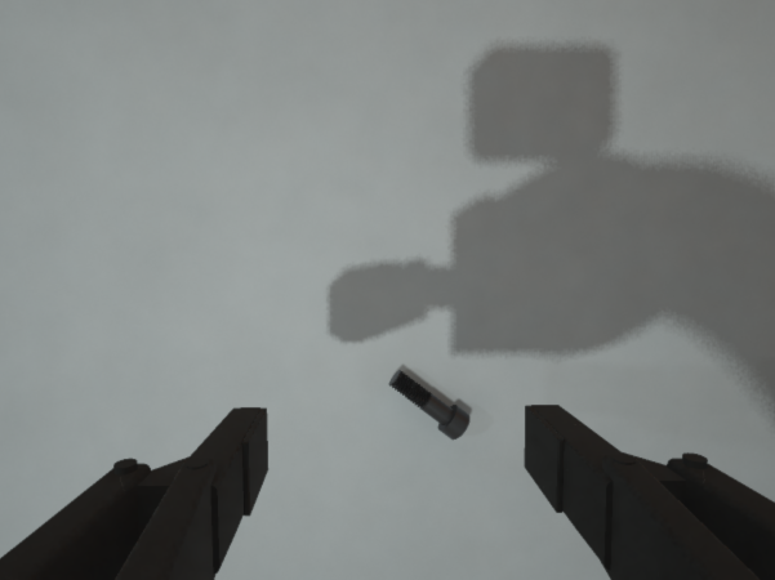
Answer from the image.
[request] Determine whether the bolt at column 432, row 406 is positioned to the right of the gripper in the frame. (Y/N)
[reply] Y
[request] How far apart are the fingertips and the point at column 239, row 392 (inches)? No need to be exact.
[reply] 5 in
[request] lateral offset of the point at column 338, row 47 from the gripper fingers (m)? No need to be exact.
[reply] left by 0.02 m
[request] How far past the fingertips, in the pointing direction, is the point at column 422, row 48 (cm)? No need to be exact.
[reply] 11 cm
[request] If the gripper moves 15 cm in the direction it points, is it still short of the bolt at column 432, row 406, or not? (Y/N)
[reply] N
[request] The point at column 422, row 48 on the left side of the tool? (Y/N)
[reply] N
